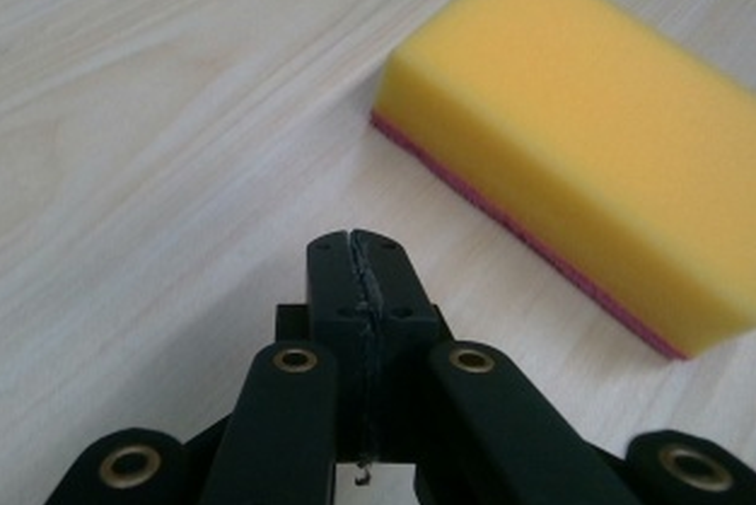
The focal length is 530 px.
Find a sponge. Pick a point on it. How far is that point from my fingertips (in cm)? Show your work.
Where the fingertips would meet: at (349, 274), depth ≈ 11.4 cm
Sponge: at (643, 172), depth ≈ 12.9 cm
Forward = object depth - fingertip depth = 12.9 - 11.4 = 1.5 cm
Right of the fingertips ≈ 7.5 cm
Down from the fingertips ≈ -2.4 cm
Total distance = √(forward² + right² + down²) = √(1.5² + 7.5² + (-2.4)²) = 8.0 cm
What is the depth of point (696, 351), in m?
0.133
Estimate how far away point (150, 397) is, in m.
0.123
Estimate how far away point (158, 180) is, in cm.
14.8
